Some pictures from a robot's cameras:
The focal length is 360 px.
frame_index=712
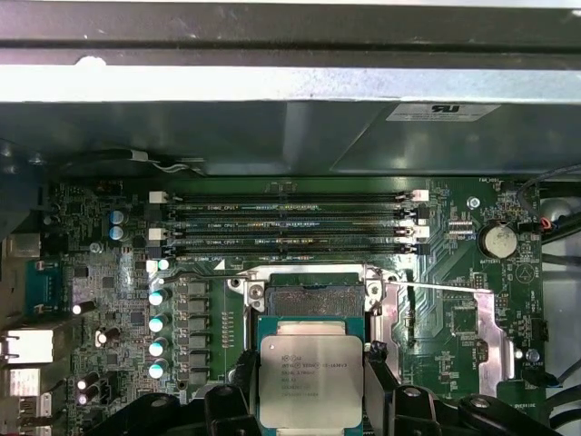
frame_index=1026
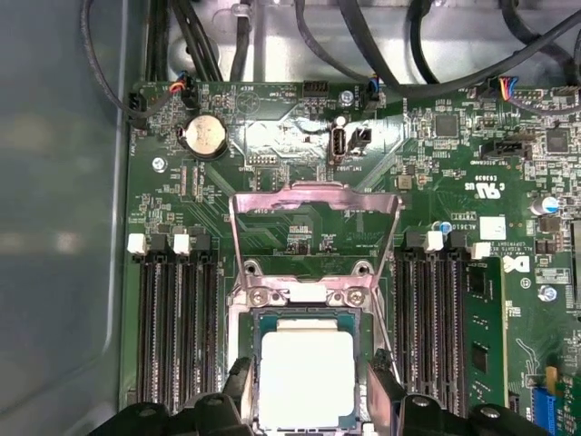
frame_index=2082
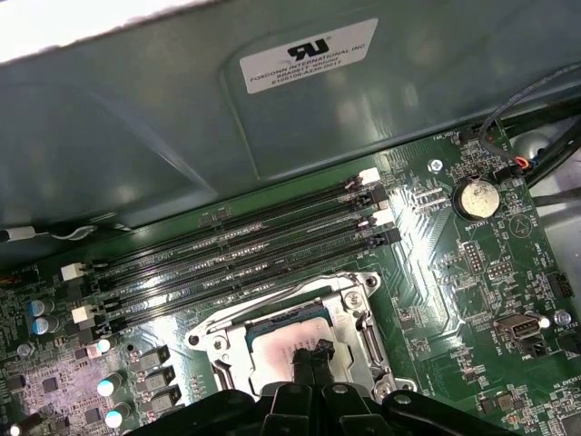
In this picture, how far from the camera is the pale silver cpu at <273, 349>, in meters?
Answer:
0.174
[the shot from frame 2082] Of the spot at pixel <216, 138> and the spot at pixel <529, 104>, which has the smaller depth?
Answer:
spot at pixel <216, 138>
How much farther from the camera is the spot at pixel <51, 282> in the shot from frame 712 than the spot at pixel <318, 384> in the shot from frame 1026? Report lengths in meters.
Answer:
0.038
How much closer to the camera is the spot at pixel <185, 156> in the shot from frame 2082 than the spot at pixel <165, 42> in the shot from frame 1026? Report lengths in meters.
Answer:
0.088
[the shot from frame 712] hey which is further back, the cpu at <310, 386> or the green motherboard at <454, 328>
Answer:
green motherboard
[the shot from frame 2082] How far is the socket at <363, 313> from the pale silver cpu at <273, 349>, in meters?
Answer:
0.047
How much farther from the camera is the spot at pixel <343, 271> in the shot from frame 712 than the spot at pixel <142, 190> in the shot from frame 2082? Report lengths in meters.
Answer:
0.078
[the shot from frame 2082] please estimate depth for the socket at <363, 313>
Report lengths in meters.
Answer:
0.177
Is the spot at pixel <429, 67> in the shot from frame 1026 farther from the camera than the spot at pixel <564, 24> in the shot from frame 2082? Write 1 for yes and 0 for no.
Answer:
1
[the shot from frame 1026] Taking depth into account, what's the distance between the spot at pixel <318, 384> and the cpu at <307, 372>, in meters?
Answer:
0.008
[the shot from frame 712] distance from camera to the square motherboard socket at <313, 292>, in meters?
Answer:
0.213
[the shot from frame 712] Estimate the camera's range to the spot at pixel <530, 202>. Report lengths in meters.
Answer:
0.224
